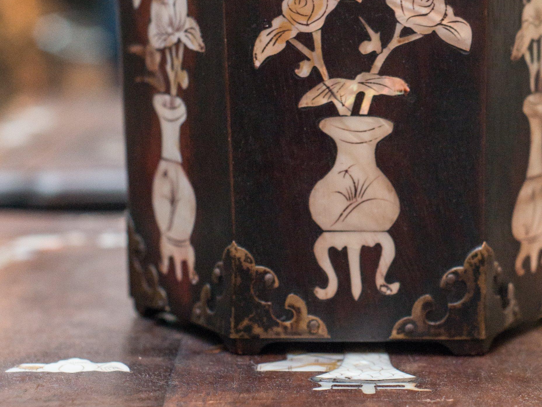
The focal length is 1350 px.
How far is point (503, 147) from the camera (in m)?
0.398
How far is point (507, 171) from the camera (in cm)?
40.1
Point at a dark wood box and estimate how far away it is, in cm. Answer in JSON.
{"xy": [348, 60], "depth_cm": 38.4}
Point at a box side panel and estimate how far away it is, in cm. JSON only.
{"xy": [414, 81], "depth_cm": 38.5}
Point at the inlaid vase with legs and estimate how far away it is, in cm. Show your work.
Position in the image: (172, 190)
Endpoints: (167, 94), (179, 280)
Apparent span = sqrt((179 - 167)**2 + (280 - 94)**2) = 186 px
Actual span ~ 5.7 cm
Depth = focal length * actual span / apparent span = 1350 * 5.7 / 186 = 41.4 cm
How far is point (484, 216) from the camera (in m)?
0.393
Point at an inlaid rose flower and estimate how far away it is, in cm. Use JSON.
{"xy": [304, 14], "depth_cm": 38.2}
